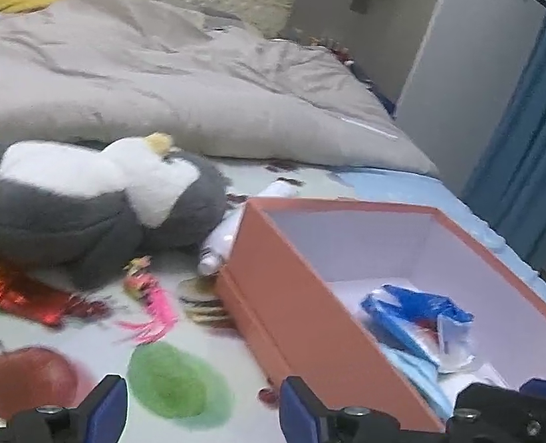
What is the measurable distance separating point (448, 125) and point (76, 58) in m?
1.90

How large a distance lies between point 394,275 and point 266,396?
1.067 feet

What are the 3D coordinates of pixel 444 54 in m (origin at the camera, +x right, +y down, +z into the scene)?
(0.777, -0.752, 2.048)

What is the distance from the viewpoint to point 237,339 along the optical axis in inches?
19.23

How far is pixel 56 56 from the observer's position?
2.900 feet

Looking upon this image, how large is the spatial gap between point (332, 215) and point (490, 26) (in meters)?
1.99

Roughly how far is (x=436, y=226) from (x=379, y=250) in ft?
0.30

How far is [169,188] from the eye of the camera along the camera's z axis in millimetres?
512

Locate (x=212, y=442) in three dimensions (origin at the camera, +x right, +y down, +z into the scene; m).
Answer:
(-0.045, 0.175, 0.367)

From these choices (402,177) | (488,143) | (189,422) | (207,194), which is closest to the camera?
(189,422)

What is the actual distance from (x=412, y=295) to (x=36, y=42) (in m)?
0.88

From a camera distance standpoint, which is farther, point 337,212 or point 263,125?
point 263,125

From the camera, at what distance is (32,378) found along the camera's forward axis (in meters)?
0.36

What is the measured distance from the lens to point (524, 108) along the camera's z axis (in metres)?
2.34

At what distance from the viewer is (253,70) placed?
3.737ft

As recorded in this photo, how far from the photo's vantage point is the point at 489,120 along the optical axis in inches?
95.20

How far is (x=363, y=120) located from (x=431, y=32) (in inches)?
37.54

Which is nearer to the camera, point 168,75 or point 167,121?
point 167,121

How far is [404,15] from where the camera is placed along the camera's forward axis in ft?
6.84

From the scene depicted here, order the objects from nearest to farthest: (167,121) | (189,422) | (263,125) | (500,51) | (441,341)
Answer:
(189,422) → (441,341) → (167,121) → (263,125) → (500,51)

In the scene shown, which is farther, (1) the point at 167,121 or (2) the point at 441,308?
(1) the point at 167,121

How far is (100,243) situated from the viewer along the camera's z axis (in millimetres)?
471

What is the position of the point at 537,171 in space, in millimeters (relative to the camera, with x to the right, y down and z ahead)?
(1322, -276, 2223)
